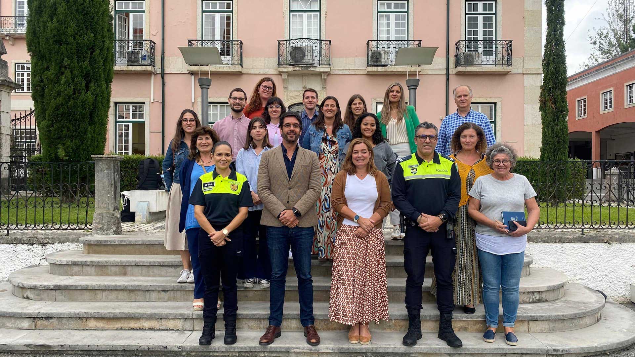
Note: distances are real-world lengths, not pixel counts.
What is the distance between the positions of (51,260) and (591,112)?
1146 inches

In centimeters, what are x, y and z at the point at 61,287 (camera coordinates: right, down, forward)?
(-297, 126, 464)

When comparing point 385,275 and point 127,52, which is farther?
point 127,52

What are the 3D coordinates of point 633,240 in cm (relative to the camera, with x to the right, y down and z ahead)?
(502, 98, 635)

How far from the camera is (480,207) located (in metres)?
3.93

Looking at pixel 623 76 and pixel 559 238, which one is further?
pixel 623 76

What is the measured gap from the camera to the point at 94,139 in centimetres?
1107

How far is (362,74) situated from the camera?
1509cm

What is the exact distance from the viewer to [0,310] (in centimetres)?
432

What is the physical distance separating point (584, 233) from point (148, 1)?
51.2ft

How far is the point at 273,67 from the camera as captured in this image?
15.1m

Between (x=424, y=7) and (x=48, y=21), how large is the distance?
12.2 meters

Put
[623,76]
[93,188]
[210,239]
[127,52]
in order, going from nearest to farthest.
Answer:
[210,239]
[93,188]
[127,52]
[623,76]

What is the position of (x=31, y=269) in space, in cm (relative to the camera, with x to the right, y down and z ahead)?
(-394, 126, 552)

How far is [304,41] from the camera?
14.9 meters

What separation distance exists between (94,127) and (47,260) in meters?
6.90

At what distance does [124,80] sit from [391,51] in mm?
10150

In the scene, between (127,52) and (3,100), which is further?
(127,52)

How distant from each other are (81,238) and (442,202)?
4.81 metres

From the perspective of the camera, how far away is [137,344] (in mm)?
3846

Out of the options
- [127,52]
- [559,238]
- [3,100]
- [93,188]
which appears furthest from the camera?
[127,52]

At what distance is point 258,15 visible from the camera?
595 inches

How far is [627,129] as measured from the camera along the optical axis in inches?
1019
